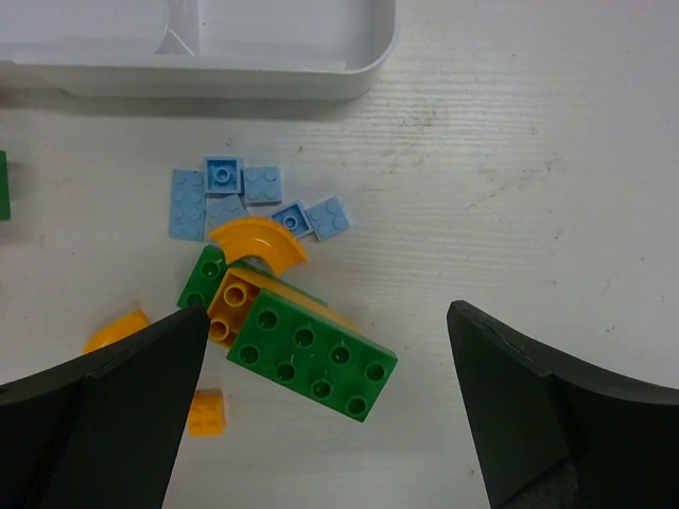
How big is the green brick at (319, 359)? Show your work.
Real size ≈ 6.1 cm
Edge pixels: (245, 323), (380, 390)
Size in the image = sqrt((380 - 245)^2 + (390 - 323)^2) = 151 px
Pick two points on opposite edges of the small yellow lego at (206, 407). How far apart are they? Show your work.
Real size ≈ 2.1 cm
Edge pixels: (206, 390), (206, 436)
Size in the image = 436 - 390 = 46 px
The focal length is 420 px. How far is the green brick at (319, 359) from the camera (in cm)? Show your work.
Distance = focal length * real size / size in the image = 420 * 6.1 / 151 = 17.0 cm
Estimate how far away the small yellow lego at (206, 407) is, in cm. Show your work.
Distance = focal length * real size / size in the image = 420 * 2.1 / 46 = 19.2 cm
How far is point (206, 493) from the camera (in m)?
0.216
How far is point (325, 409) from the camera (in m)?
0.214
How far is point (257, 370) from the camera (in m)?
0.167
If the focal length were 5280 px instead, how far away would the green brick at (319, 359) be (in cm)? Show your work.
Distance = focal length * real size / size in the image = 5280 * 6.1 / 151 = 213.3 cm
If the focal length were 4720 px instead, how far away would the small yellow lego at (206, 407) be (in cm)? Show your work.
Distance = focal length * real size / size in the image = 4720 * 2.1 / 46 = 215.5 cm
